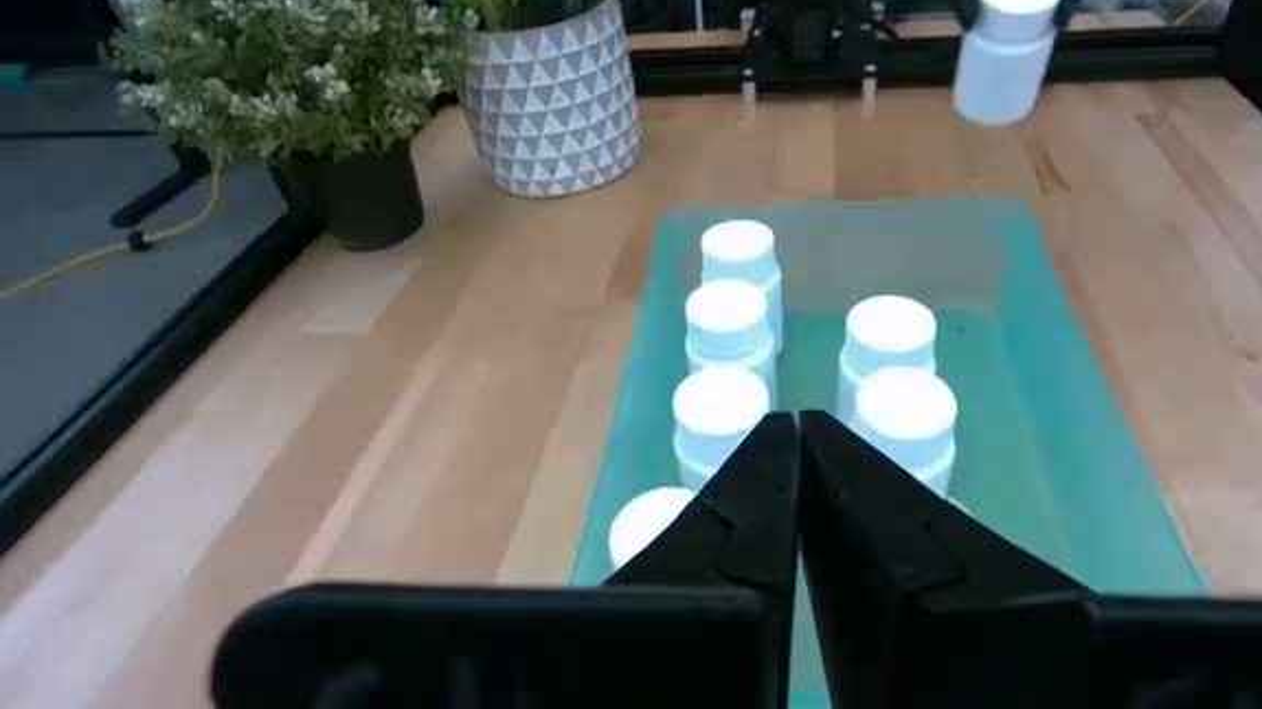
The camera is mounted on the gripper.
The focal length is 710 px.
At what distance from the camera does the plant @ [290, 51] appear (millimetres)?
388 mm
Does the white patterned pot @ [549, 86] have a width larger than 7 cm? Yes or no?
yes
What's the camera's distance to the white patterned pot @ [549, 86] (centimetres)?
49 cm
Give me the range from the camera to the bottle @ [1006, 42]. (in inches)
13 in
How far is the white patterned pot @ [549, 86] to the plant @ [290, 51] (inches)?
6 in
